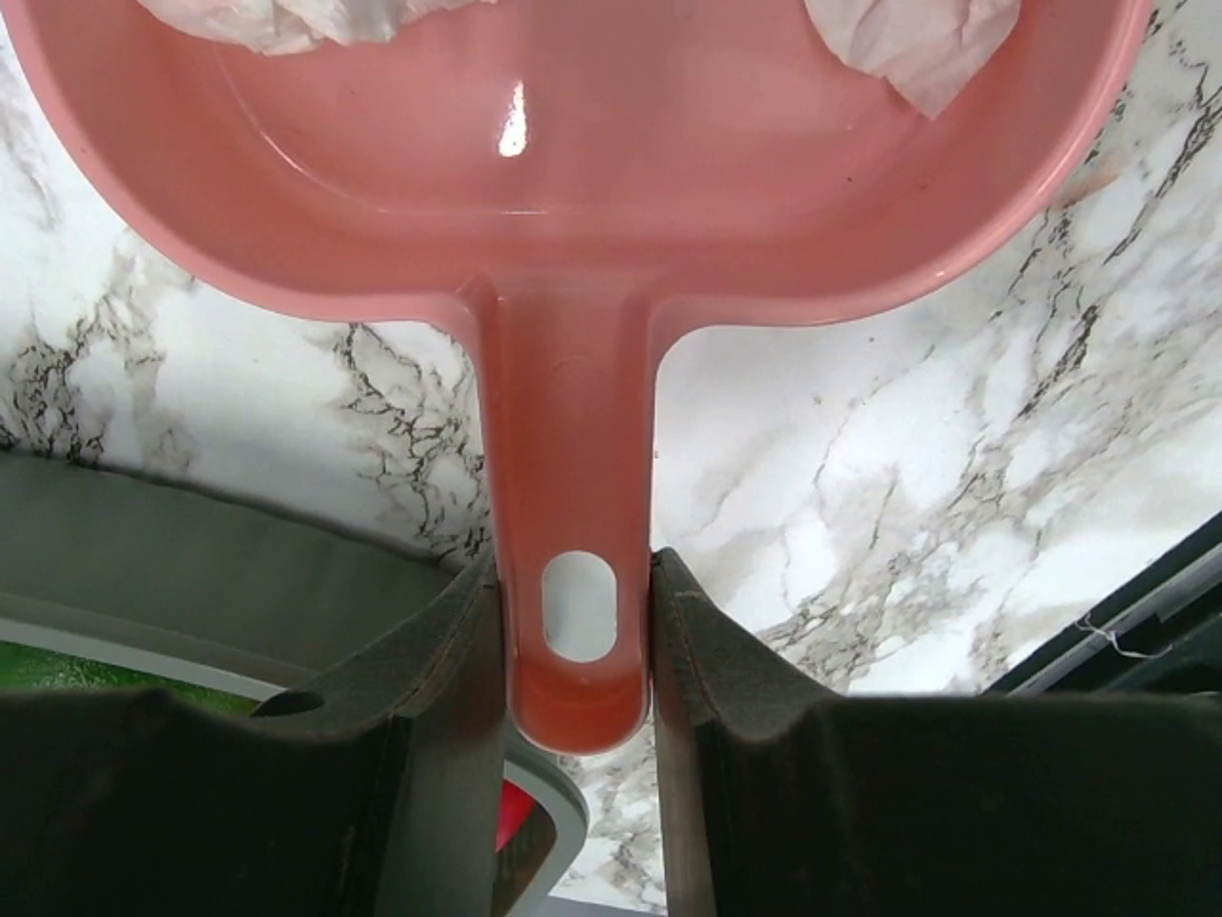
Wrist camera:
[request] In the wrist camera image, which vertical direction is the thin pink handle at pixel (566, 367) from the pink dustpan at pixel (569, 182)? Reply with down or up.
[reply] down
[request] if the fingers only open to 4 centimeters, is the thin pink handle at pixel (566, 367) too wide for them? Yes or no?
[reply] no
